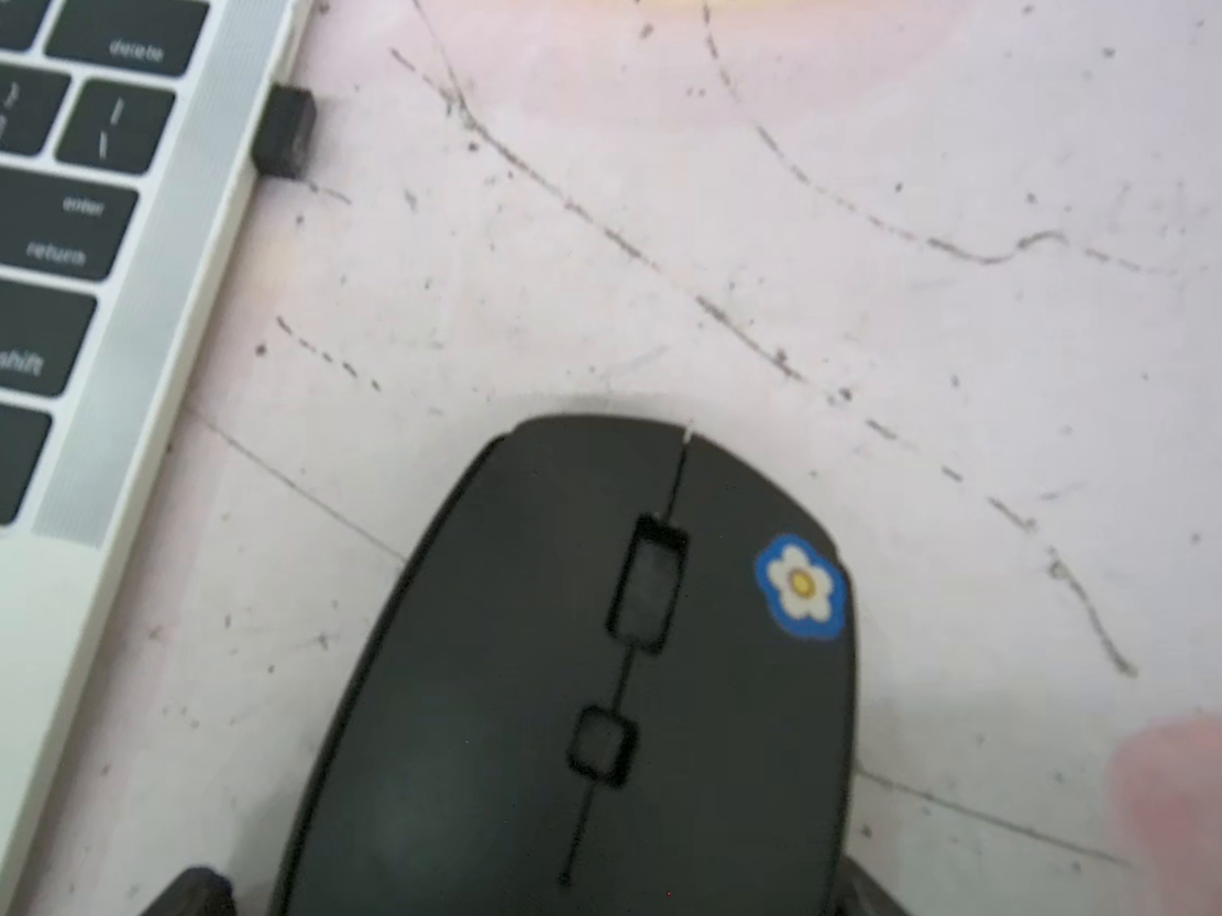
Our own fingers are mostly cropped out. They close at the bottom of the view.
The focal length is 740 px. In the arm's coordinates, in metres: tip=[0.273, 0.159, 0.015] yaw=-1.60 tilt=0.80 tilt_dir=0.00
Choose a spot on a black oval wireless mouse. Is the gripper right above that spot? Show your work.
Black oval wireless mouse: at (582, 705)
Going straight down, the gripper lands at: (513, 901)
Gap right in the picture ≈ 0.008 m
Gap up in the picture ≈ 0.021 m
Picture right, in the arm's axes = (cos(yaw), sin(yaw)) = (cos(-1.60), sin(-1.60)) = (-0.029, -1.000)
Picture up, in the arm's axes = (-sin(yaw), cos(yaw)) = (1.000, -0.029)
Move = gap right * picture right + gap up * picture up = 0.008 * (-0.029, -1.000) + 0.021 * (1.000, -0.029) = (0.021, -0.009) m
Target = tip + move = (0.273, 0.159) + (0.021, -0.009) = (0.294, 0.150) m
Length of the move = sqrt(0.021^2 + (-0.009)^2) = 0.023 m
Lined up (within 0.02 m)? 0.023 >= 0.02, so no
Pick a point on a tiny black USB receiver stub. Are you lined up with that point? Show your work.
Tiny black USB receiver stub: at (286, 132)
Going straight down, the gripper lands at: (513, 901)
Gap right in the picture ≈ -0.038 m
Gap up in the picture ≈ 0.107 m
Picture right, in the arm's axes = (cos(yaw), sin(yaw)) = (cos(-1.60), sin(-1.60)) = (-0.029, -1.000)
Picture up, in the arm's axes = (-sin(yaw), cos(yaw)) = (1.000, -0.029)
Move = gap right * picture right + gap up * picture up = -0.038 * (-0.029, -1.000) + 0.107 * (1.000, -0.029) = (0.108, 0.035) m
Target = tip + move = (0.273, 0.159) + (0.108, 0.035) = (0.381, 0.194) m
Length of the move = sqrt(0.108^2 + 0.035^2) = 0.114 m
Lined up (within 0.02 m)? 0.114 >= 0.02, so no
